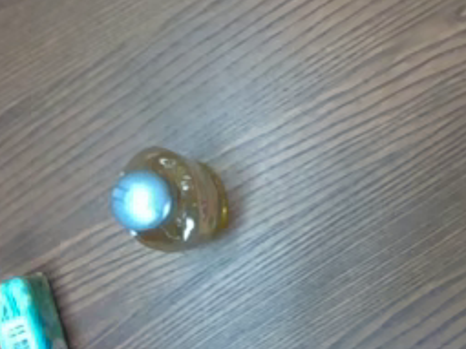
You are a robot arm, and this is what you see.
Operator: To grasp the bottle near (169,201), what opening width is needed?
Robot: 2.5 in
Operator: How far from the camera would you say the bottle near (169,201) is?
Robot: 14.6 in
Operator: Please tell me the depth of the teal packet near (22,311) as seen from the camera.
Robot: 15.9 in
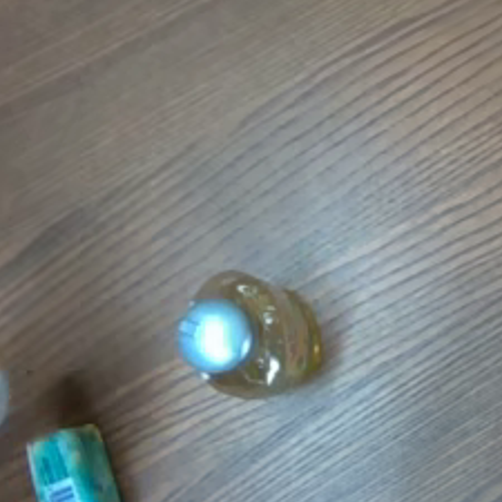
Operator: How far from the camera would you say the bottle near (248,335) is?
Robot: 14.6 in
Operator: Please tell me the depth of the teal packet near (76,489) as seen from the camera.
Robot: 15.8 in
